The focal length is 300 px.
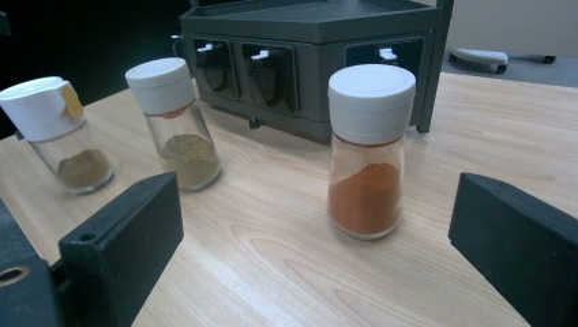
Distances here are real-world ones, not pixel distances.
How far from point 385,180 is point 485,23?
60.59 inches

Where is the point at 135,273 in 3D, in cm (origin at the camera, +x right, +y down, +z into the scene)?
(-3.6, 2.6, 6.9)

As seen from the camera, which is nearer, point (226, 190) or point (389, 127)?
point (389, 127)

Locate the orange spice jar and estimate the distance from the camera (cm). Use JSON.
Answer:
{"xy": [368, 150], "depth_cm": 21.4}

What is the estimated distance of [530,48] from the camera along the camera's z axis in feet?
4.217

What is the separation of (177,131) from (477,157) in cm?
33.8

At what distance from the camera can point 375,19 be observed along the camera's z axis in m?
0.302

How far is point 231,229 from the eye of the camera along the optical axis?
295 millimetres

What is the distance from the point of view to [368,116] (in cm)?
19.5

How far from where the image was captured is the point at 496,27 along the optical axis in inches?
52.21

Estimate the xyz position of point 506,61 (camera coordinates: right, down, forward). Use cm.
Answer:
(129.8, -61.1, 175.3)

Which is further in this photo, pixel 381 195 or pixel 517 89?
pixel 517 89

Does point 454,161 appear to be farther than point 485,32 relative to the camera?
No

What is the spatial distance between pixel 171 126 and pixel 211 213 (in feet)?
0.328

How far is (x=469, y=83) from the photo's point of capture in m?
0.500

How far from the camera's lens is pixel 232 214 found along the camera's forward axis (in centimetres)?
31.1

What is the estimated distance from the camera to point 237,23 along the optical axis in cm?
36.9
